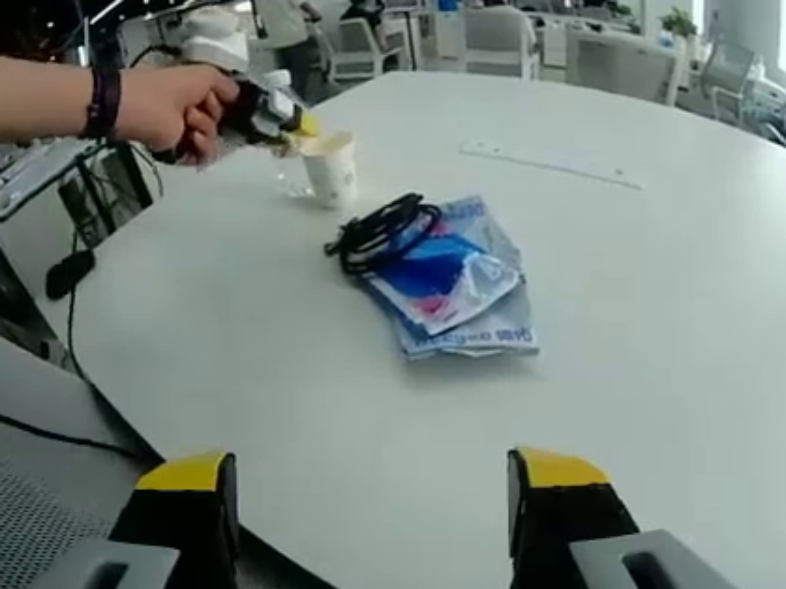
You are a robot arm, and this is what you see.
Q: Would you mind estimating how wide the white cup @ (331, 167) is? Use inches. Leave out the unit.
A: 2.3
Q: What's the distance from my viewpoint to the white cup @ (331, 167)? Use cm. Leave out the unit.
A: 47.0
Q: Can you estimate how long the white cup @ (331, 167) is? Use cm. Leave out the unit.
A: 9.0
